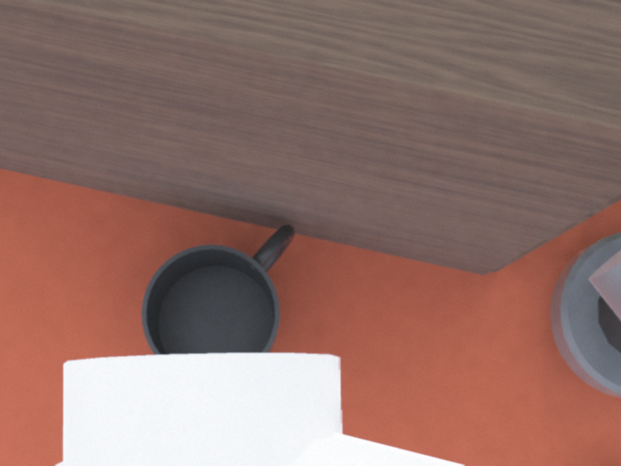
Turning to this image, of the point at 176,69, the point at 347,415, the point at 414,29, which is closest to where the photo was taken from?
the point at 414,29

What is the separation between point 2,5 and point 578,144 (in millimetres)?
224

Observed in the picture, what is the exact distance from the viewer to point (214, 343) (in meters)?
0.757

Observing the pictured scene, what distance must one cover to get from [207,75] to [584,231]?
0.423m

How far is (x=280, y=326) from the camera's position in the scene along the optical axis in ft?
2.509

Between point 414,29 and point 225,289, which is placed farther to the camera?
point 225,289

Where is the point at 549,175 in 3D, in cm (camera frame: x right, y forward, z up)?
(10.3, 47.7, 2.5)

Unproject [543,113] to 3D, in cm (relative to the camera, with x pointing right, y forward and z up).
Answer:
(8.4, 39.6, 4.3)

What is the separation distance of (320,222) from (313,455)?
0.401 metres

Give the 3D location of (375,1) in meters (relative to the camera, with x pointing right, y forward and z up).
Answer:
(0.024, 0.400, 0.084)

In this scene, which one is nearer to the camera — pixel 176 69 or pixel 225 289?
pixel 176 69

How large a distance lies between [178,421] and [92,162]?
1.295 feet

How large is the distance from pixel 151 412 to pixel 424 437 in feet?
1.564

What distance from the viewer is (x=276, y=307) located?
2.235ft

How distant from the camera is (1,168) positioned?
0.774m

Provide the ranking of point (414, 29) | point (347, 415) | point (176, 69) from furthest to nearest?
point (347, 415), point (176, 69), point (414, 29)

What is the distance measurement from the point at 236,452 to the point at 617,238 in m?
0.504

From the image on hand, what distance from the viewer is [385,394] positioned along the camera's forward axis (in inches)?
29.95

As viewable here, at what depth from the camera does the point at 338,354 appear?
2.505ft

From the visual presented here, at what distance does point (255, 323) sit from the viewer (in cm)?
76.0

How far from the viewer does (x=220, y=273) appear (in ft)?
2.509

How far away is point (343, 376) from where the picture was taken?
0.761m
